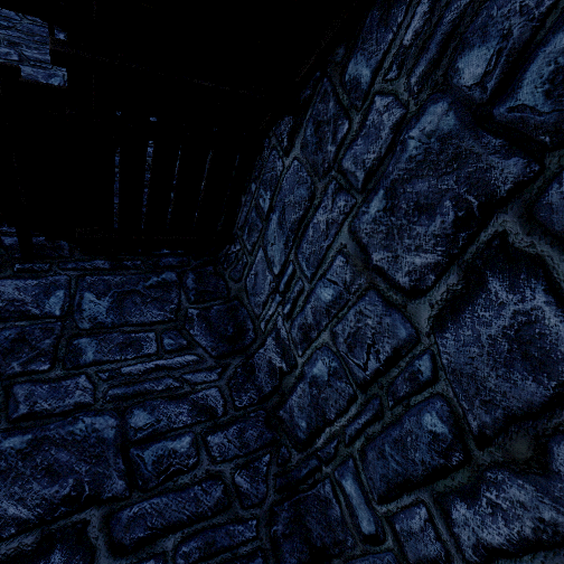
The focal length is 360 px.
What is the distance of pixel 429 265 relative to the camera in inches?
78.5

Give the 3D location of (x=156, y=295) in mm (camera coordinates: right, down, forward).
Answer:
(-1527, 169, 4559)

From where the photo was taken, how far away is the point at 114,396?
12.0 ft

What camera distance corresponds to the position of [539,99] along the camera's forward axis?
4.68 feet

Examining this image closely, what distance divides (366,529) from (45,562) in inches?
92.3

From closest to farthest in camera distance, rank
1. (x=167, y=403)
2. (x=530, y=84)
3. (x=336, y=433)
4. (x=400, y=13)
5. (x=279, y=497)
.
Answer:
(x=530, y=84) → (x=400, y=13) → (x=336, y=433) → (x=279, y=497) → (x=167, y=403)

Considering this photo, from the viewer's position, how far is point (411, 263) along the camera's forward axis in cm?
211

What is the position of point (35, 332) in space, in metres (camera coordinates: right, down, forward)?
(-2.46, 0.51, 3.83)

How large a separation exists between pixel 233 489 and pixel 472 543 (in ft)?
7.27

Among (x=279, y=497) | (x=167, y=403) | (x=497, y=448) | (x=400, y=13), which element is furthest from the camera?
(x=167, y=403)

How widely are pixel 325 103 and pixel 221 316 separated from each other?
9.17ft

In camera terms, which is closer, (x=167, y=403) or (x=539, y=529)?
(x=539, y=529)

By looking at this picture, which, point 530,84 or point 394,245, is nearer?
point 530,84

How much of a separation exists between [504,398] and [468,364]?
0.23 metres

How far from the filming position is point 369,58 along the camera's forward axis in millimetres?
2322

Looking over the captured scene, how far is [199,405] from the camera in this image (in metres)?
3.84

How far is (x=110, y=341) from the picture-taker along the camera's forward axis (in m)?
4.00

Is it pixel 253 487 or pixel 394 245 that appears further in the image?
pixel 253 487

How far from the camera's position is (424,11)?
6.29 feet

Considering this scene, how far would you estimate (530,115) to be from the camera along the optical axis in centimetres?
146

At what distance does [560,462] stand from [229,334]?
11.5 feet

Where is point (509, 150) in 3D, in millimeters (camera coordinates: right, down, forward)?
(1048, -604, 1552)

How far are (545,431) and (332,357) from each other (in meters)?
1.60
